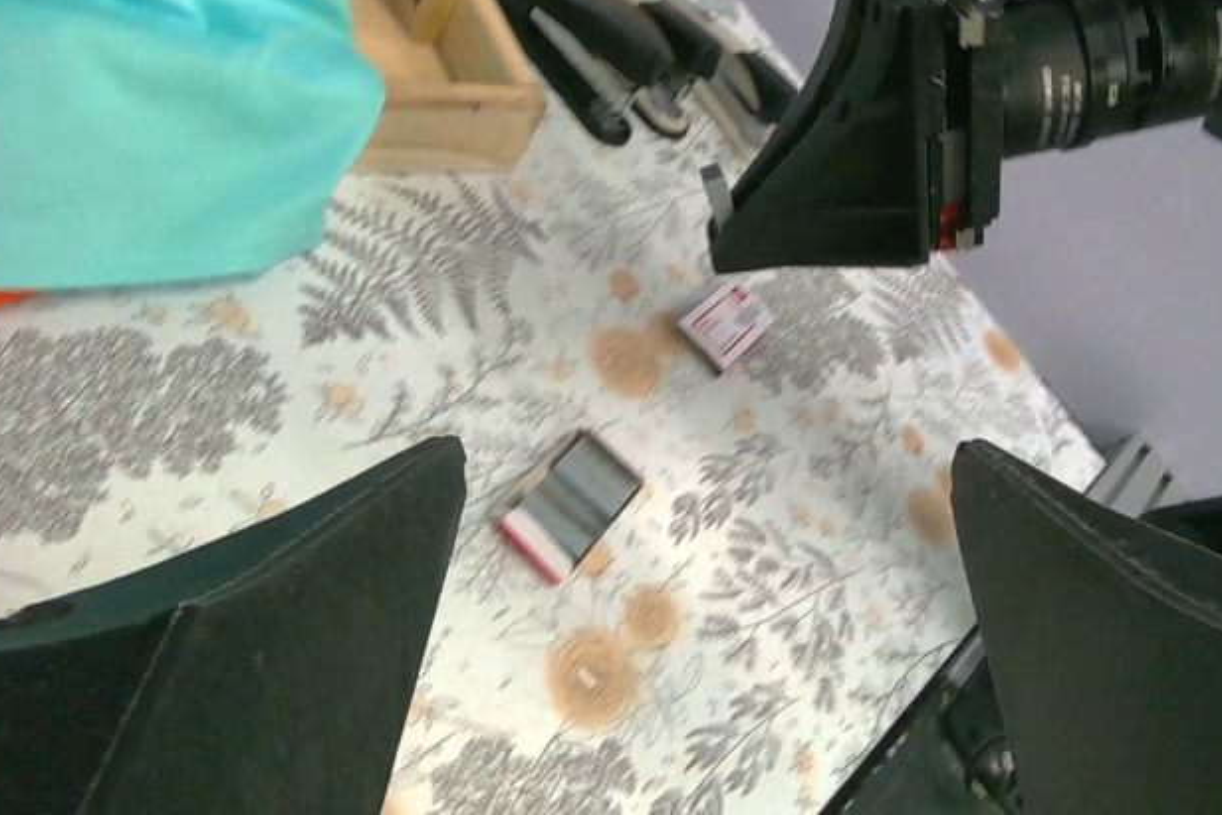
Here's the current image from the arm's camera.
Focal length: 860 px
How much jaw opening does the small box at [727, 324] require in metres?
0.039 metres
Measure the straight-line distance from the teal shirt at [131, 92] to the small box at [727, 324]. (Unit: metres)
0.311 metres
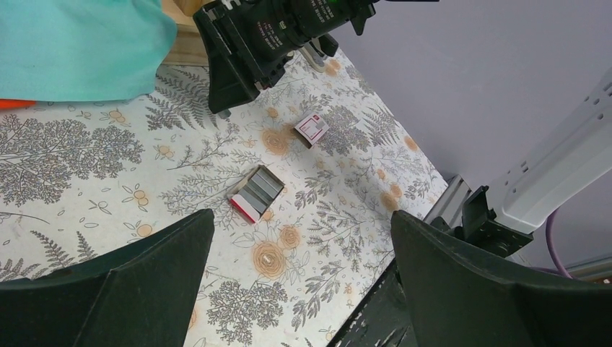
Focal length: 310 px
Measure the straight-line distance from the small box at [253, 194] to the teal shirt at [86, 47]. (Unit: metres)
0.220 metres
